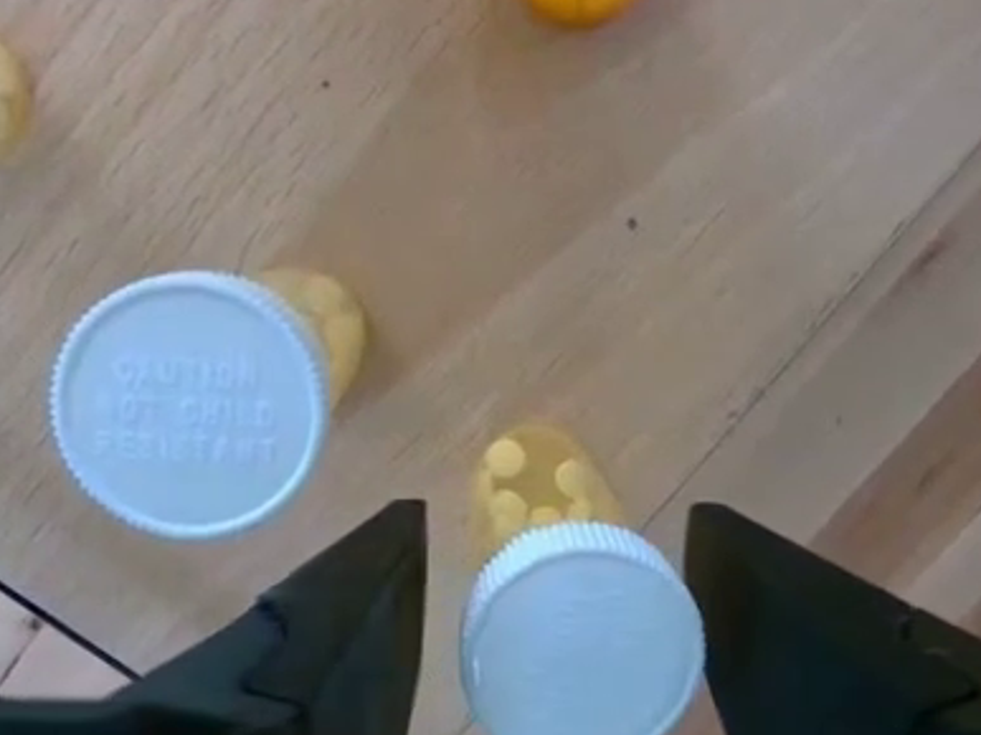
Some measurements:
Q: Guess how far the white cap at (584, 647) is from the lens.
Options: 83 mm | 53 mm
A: 83 mm
